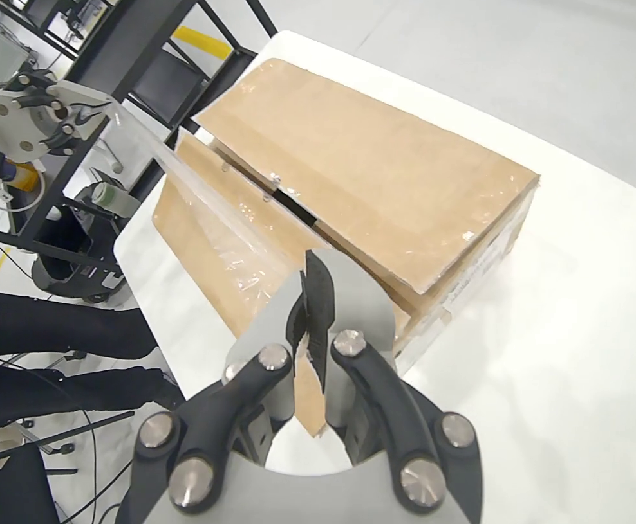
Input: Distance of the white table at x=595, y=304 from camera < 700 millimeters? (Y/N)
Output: Y
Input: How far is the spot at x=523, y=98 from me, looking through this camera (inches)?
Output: around 37.3 inches
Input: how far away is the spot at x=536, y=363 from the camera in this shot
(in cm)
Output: around 30.0 centimeters
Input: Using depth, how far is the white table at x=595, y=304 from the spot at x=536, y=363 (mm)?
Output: around 83 millimeters
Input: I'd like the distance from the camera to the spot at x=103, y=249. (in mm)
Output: around 1234 millimeters
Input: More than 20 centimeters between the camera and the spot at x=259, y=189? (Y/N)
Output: Y
